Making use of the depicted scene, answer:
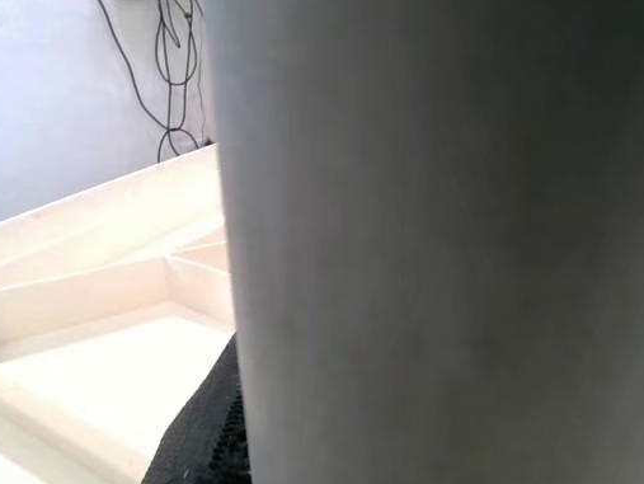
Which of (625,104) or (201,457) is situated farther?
(201,457)

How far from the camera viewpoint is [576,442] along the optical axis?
0.170 feet

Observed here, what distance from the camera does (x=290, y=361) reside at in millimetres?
53

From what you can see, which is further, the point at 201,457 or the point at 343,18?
the point at 201,457

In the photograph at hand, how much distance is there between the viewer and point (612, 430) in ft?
0.169

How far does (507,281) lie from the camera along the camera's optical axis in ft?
0.147

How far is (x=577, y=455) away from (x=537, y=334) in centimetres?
1.7

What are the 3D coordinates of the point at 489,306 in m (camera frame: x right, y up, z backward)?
(0.015, -0.006, -0.046)

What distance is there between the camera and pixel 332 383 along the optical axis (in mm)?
52

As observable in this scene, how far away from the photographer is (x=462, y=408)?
5.0 cm

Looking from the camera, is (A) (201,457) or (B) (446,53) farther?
(A) (201,457)

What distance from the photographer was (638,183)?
0.136 feet

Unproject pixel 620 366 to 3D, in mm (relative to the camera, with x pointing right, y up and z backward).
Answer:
(29, -12, -48)

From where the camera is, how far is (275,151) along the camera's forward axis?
4.6 centimetres

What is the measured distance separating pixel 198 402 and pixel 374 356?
0.030 metres

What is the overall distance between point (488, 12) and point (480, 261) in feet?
0.065

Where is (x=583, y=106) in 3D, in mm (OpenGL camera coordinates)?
(20, 11, -39)

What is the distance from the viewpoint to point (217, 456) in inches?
2.41

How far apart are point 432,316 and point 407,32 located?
24 millimetres
